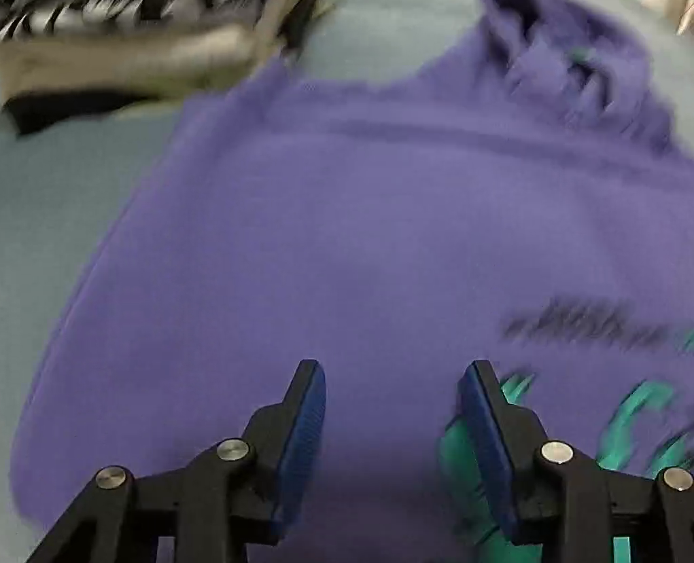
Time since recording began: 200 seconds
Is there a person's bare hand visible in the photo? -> No, there isn't.
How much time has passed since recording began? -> 200 seconds
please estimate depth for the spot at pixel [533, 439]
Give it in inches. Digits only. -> 3.1
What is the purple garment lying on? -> The purple garment is lying on a grey-green surface.
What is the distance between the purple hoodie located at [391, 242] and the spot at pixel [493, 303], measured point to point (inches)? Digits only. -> 1.8
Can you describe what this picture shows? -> A black gripper with blue pads on its two fingers is held over a purple garment with green and dark printing, laid out on a grey-green surface with other folded fabrics behind it.
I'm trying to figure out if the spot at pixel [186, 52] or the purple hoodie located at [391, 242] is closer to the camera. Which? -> purple hoodie located at [391, 242]
